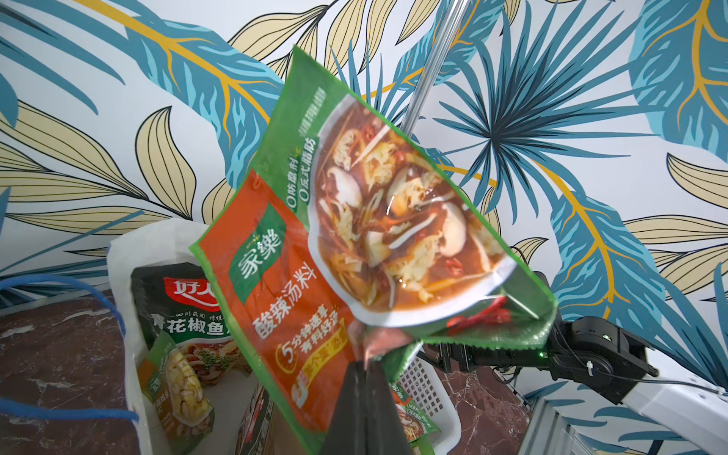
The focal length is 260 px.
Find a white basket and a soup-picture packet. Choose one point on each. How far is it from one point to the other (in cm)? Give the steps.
White basket: pixel (421, 381), depth ≈ 51.6 cm
Soup-picture packet: pixel (347, 234), depth ≈ 11.9 cm
Offset across the image ≈ 31.6 cm
Depth offset = 51.6 − 11.9 = 39.7 cm
Total distance = √(offset across the image² + depth offset²) = √(31.6² + 39.7²) = 50.7 cm
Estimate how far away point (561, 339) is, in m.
0.330
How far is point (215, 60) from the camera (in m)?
0.430
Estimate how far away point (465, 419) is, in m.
0.571
